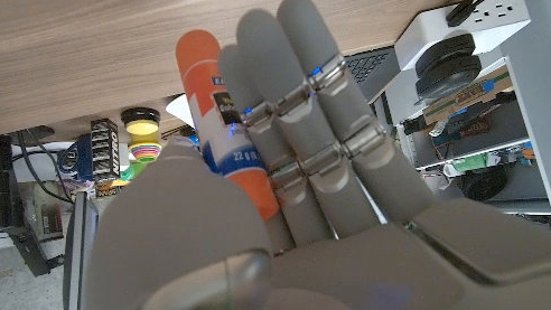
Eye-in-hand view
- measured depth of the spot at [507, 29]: 39 centimeters
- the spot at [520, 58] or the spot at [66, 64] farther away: the spot at [520, 58]
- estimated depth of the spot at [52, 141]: 59 centimeters
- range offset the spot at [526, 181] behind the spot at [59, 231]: 77 centimeters
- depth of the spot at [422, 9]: 38 centimeters
